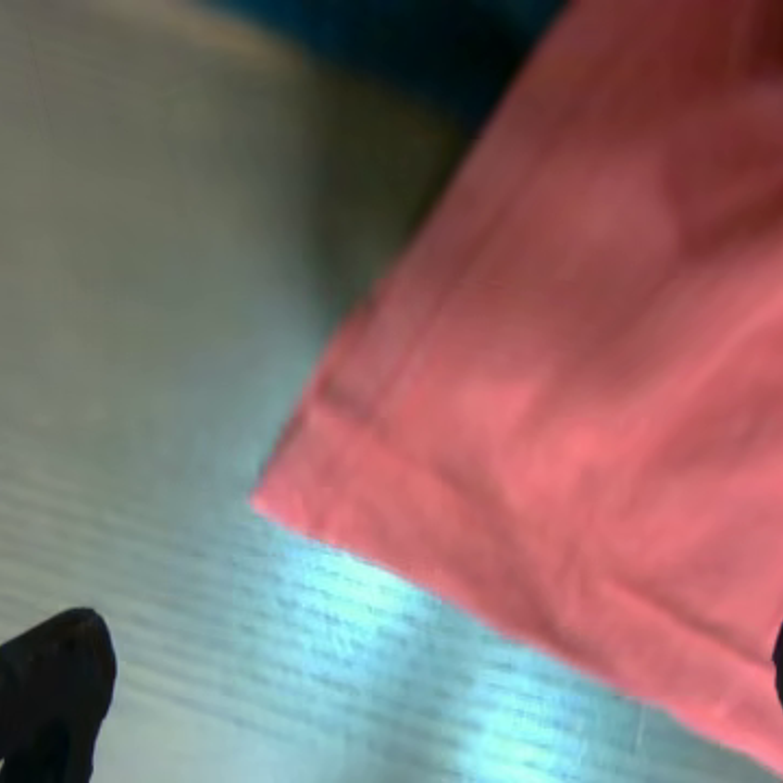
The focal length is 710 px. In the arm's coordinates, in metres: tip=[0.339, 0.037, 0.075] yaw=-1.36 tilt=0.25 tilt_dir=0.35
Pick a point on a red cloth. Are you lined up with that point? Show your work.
Red cloth: at (710, 394)
Spot straight below the gripper: (456, 451)
Error right in the image ≈ 0.064 m
Error up in the image ≈ 0.016 m
Image right, in the arm's axes = (cos(yaw), sin(yaw)) = (cos(-1.36), sin(-1.36)) = (0.209, -0.978)
Image up, in the arm's axes = (-sin(yaw), cos(yaw)) = (0.978, 0.209)
Move = error right · image right + error up · image up = 0.064 · (0.209, -0.978) + 0.016 · (0.978, 0.209) = (0.029, -0.059) m
Goal = tip + move = (0.339, 0.037) + (0.029, -0.059) = (0.368, -0.022) m
Length of the move = √(0.029² + (-0.059)²) = 0.066 m
Lined up (within 0.02 m)? 0.066 ≥ 0.02, so no
